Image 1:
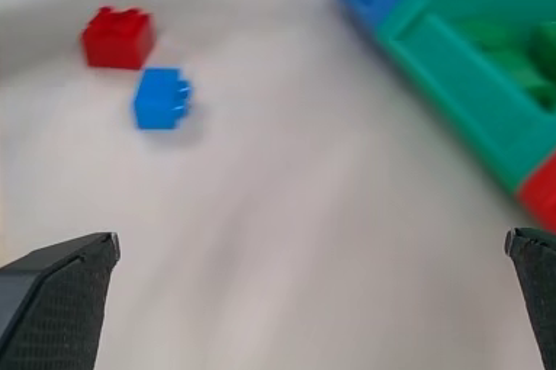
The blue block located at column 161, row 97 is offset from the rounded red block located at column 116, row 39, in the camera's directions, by 3.0 centimetres right, 3.5 centimetres down and 2.9 centimetres back.
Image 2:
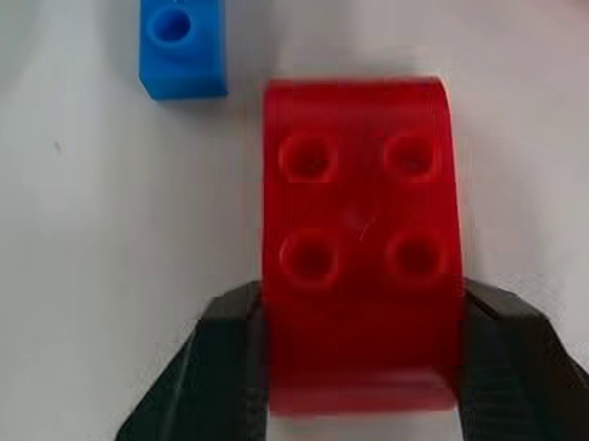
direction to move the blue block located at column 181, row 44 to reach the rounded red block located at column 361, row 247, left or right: right
